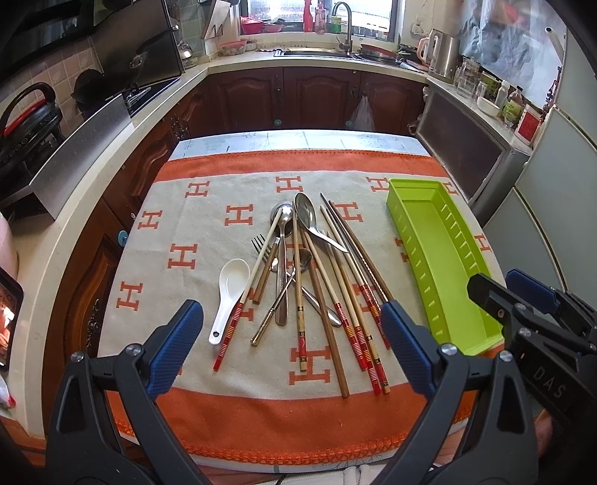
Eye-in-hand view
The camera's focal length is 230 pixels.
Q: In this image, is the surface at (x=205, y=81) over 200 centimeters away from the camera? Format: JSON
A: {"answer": false}
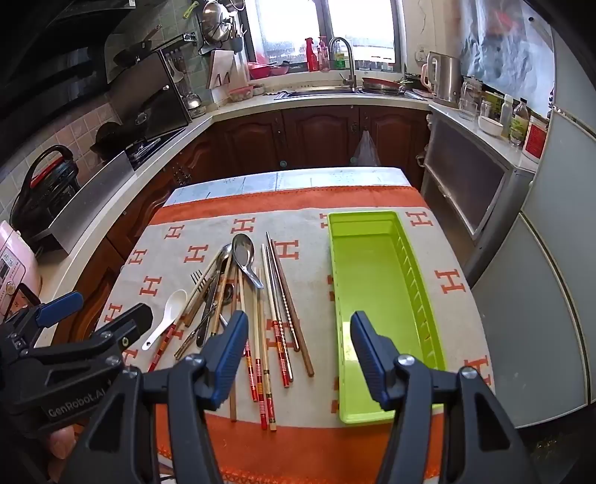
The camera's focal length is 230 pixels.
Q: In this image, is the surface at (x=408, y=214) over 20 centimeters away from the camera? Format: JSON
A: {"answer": true}
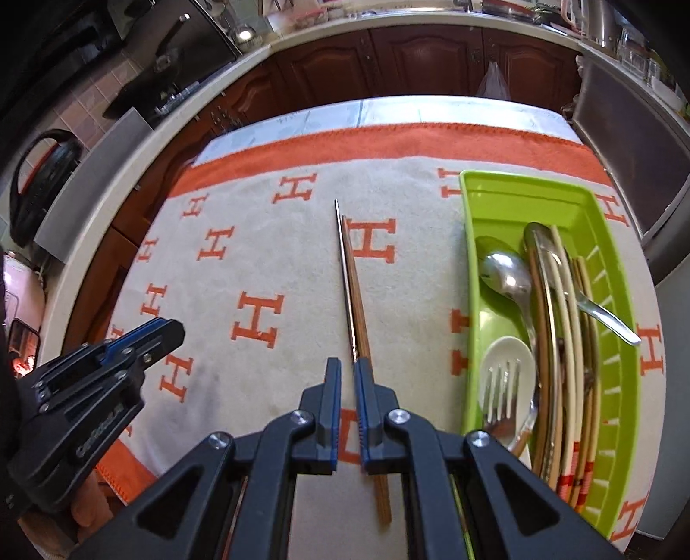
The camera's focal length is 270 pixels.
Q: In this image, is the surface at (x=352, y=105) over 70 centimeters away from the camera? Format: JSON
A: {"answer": false}
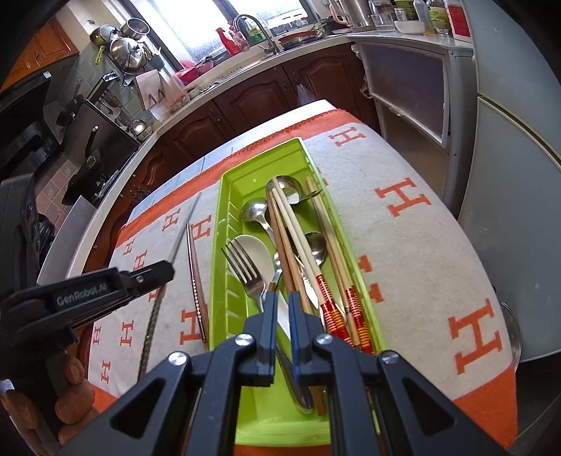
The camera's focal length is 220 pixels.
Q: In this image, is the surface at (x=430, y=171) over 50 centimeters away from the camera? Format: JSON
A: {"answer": true}
